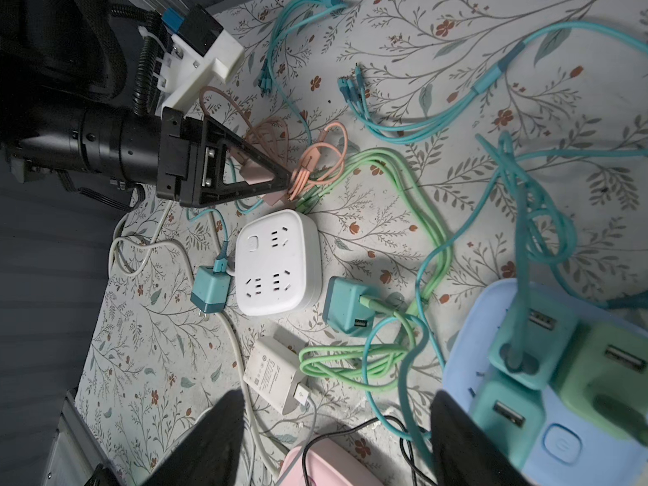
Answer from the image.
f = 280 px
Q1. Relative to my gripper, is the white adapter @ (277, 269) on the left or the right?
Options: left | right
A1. left

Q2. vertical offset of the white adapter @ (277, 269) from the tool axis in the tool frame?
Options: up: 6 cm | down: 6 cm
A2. down: 6 cm

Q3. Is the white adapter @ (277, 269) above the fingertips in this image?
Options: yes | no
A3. yes

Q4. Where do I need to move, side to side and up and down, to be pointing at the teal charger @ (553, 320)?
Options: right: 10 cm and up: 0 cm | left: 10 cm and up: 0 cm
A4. right: 10 cm and up: 0 cm

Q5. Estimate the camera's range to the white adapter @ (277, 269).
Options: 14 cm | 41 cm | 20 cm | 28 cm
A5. 28 cm

